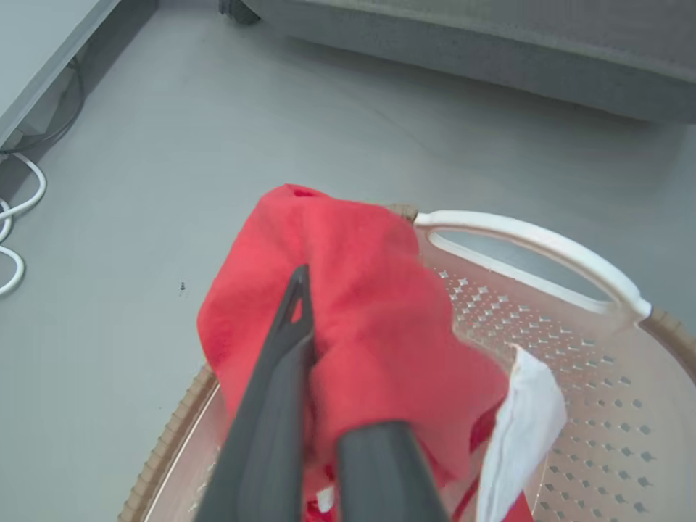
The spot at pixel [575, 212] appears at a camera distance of 0.350 m.
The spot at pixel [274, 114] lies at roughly 0.442 m from the camera.
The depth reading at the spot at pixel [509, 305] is 0.231 m.
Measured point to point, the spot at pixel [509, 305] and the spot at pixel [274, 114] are 0.360 m apart.
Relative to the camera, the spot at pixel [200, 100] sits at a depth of 0.466 m.
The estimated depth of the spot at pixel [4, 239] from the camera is 0.433 m.
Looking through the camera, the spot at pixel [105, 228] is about 0.419 m away.
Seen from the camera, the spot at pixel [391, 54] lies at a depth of 0.374 m.
